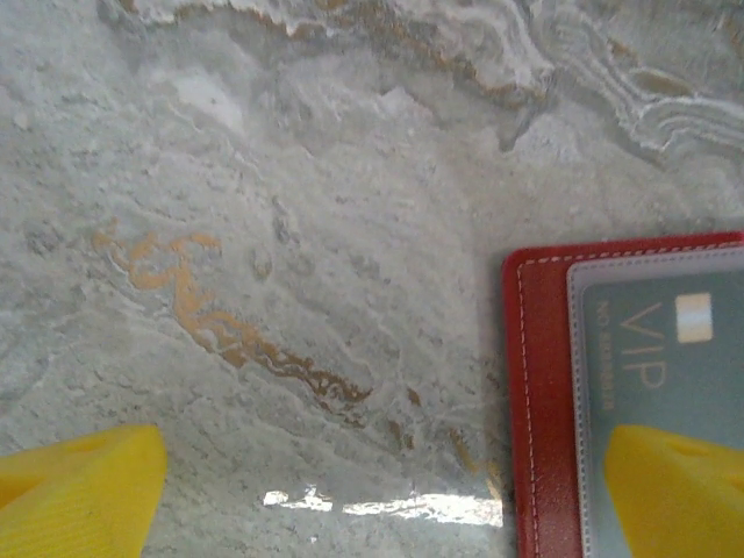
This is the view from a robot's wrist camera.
<question>Distance of the credit card from the lens?</question>
<answer>The credit card is at a depth of 104 millimeters.</answer>
<question>Teleop check — nudging the hand 60 millimeters forward, would it still be short of the red wallet?</question>
<answer>No</answer>
<question>By how much, and which way, is the red wallet off to the side of the gripper?</question>
<answer>The left/right gap between the gripper fingers and the red wallet measures 35 millimeters right.</answer>
<question>Are you pointing at the credit card closely enough that the miss is under 31 millimeters?</question>
<answer>No</answer>
